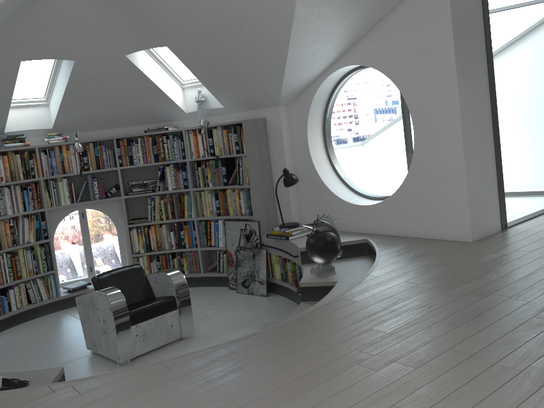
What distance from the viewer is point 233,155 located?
678cm

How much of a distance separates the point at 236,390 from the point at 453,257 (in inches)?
101

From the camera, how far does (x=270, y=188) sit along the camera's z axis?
6.85 m

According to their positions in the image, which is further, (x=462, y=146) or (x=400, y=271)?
(x=462, y=146)

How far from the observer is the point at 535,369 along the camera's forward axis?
258 centimetres

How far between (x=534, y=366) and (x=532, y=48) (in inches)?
1067

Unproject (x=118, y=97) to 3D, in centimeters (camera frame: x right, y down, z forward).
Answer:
(-190, -131, 691)

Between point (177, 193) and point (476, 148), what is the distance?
385cm

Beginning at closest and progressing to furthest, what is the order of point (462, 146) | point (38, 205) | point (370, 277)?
point (370, 277) < point (462, 146) < point (38, 205)

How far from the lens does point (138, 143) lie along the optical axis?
23.8 feet

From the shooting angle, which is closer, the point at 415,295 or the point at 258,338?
the point at 258,338

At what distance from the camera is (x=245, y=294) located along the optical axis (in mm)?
6763

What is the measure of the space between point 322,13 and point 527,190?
970 inches

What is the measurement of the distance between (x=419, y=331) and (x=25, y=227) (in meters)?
5.21

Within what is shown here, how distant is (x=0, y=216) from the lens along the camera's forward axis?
6.56 meters

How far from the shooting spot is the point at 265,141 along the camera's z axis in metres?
6.78

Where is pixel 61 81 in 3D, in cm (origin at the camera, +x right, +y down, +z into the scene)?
(-248, -144, 658)

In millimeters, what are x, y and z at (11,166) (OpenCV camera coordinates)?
(-3059, -438, 6601)

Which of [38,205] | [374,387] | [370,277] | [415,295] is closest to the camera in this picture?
[374,387]

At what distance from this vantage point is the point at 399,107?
114 ft

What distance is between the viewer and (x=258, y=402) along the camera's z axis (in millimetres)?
2582

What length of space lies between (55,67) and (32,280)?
2553 mm

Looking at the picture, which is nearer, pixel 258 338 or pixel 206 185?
pixel 258 338
